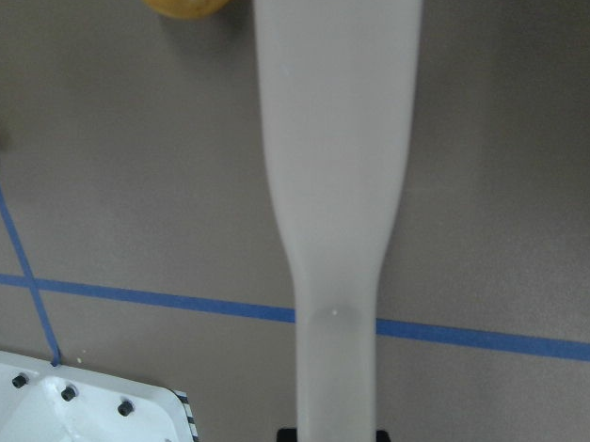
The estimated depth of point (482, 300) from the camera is 8.3 inches.
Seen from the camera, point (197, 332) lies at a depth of 11.7 inches.
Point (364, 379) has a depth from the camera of 5.7 inches.
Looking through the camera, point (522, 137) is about 7.0 inches away.
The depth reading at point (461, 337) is 8.8 inches.
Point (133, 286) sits 11.9 inches from the camera.
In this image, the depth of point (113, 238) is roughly 11.5 inches.
